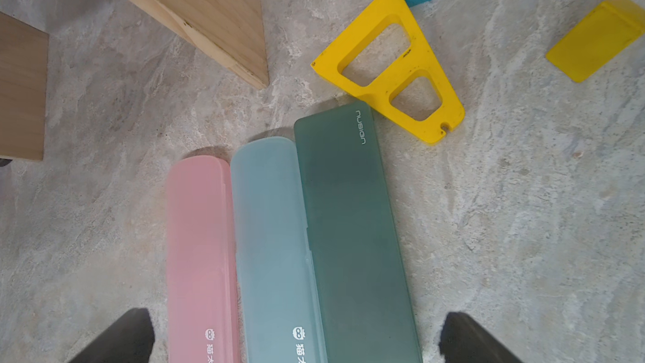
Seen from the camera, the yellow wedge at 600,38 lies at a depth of 20.3 centimetres.
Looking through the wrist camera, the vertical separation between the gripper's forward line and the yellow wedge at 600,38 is 5.8 centimetres up.
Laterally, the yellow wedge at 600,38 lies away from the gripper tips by 20.0 centimetres to the right.
